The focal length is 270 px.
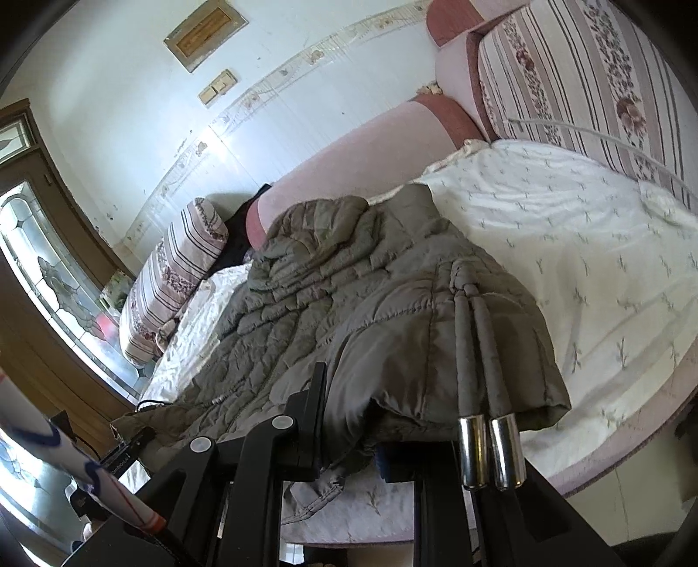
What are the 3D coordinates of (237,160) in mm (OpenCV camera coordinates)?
(-443, -577, 931)

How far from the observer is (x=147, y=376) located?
1.064 meters

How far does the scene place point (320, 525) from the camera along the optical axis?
17.5cm

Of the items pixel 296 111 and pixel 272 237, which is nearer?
pixel 272 237

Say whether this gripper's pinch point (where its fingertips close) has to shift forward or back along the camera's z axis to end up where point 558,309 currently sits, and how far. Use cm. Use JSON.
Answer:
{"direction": "forward", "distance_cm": 5.6}

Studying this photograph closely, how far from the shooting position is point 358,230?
0.430 m

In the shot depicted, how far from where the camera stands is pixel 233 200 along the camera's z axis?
1.037 meters

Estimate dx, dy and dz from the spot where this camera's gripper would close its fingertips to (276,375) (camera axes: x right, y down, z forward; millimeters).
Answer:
(-89, 60, 198)

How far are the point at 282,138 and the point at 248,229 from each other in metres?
0.392

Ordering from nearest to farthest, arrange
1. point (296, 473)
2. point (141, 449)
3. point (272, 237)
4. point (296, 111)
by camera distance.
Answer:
1. point (296, 473)
2. point (141, 449)
3. point (272, 237)
4. point (296, 111)

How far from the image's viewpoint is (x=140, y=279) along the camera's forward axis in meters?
0.957

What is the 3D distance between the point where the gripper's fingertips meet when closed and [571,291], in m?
0.222

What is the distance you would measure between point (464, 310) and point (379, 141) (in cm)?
74.0

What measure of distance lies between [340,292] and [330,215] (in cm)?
16.4

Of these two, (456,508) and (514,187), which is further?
(514,187)

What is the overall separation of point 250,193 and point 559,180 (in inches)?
42.30

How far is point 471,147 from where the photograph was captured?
0.565m

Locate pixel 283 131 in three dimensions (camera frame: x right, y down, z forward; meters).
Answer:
(-0.237, -0.650, 0.867)

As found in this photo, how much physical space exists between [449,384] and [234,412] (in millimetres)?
331

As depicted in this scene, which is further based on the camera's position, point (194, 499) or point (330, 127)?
point (330, 127)

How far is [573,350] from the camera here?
15.2cm

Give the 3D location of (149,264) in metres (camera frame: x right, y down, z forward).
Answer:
(-0.863, -0.159, 0.946)

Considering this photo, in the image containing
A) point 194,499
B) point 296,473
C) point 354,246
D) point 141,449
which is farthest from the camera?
point 354,246

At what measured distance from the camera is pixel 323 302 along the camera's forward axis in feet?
1.323

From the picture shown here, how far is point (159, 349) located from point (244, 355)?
733 millimetres

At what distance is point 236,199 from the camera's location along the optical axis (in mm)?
1034

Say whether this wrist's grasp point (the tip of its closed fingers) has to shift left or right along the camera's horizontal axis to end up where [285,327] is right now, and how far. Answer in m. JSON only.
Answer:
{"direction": "left", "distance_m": 0.095}
